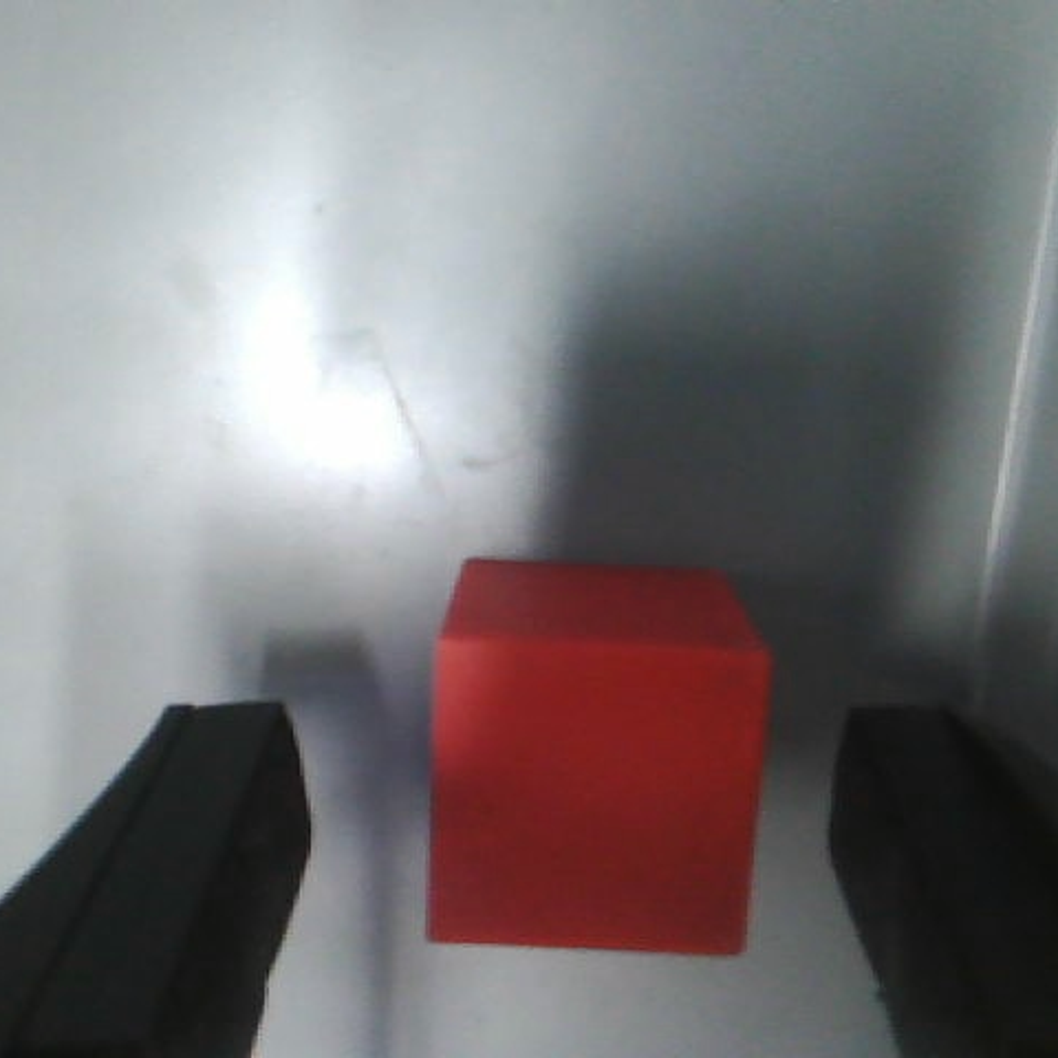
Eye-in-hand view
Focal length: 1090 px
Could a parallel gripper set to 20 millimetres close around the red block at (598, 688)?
nope
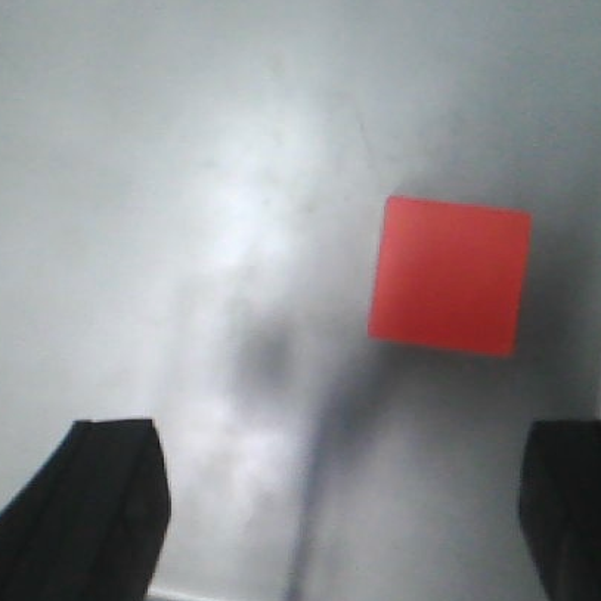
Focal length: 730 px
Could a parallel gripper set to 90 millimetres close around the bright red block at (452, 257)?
yep
